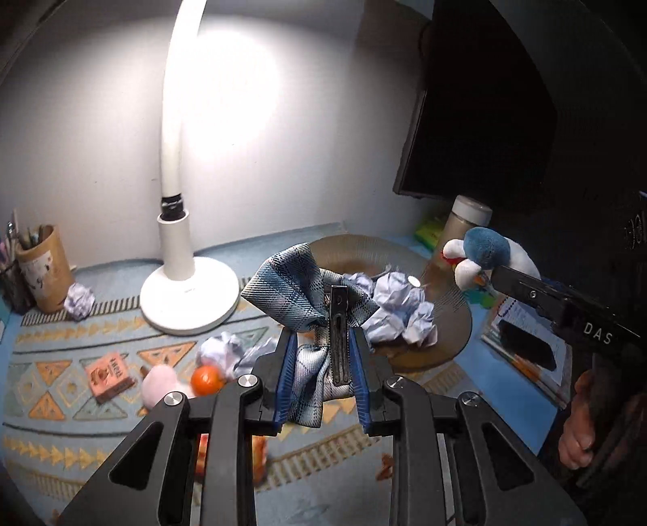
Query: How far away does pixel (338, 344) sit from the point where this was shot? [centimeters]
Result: ~13.0 cm
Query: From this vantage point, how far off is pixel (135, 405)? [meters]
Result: ~0.186 m
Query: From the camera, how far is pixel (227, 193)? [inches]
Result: ~14.8 in
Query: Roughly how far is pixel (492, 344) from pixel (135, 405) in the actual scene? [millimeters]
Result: ~535 mm
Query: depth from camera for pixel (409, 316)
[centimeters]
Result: ~31.4 cm
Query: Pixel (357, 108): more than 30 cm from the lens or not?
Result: Yes
